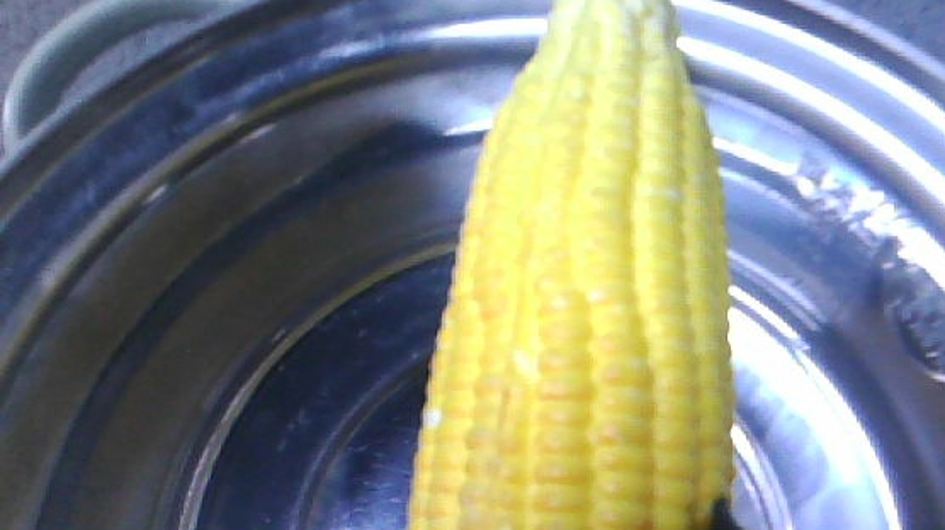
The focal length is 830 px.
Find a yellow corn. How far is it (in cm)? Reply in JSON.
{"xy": [571, 466], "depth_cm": 9.7}
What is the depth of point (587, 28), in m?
0.129
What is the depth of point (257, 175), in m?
0.194
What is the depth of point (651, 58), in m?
0.128
